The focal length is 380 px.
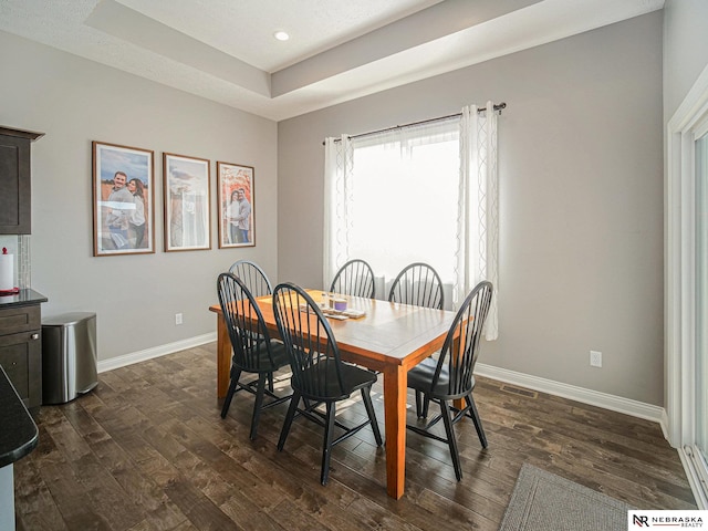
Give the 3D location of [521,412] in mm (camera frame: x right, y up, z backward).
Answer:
(1203, -1052, -2705)

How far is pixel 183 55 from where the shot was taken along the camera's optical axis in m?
3.31

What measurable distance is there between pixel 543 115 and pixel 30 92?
4.04 metres

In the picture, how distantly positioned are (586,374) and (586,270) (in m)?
0.79

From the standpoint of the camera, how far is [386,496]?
73.4 inches

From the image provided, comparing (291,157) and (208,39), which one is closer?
(208,39)

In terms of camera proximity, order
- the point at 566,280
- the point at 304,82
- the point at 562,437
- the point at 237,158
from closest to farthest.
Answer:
the point at 562,437 → the point at 566,280 → the point at 304,82 → the point at 237,158

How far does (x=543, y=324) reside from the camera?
3.03m

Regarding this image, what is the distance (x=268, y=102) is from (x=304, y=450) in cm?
361

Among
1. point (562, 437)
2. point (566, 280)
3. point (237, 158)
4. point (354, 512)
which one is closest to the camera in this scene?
point (354, 512)

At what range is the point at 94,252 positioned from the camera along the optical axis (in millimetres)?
3377

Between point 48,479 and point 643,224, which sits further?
point 643,224

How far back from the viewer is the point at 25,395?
2.64 m

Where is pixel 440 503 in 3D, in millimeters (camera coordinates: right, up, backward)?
(418, -1146, -1812)

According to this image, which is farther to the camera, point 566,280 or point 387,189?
point 387,189

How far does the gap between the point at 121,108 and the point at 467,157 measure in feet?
10.4

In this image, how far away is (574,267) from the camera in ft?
9.38

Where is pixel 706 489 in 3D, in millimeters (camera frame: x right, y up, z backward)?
(1673, -1064, -1789)

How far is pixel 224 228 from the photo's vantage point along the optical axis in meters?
4.43

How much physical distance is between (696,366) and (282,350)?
2472mm

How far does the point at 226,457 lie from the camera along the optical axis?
7.13ft

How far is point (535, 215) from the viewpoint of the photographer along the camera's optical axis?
3.01 m

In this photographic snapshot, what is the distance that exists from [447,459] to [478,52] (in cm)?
304
